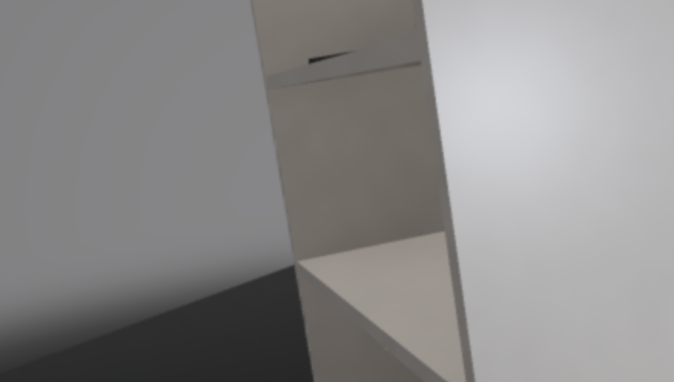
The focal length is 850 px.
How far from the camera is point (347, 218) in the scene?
2.024ft

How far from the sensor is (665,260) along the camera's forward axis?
316mm

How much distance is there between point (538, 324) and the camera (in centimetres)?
30.5

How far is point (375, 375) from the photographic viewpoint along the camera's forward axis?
632 millimetres

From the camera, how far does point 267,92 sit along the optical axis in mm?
595

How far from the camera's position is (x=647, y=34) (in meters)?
0.306
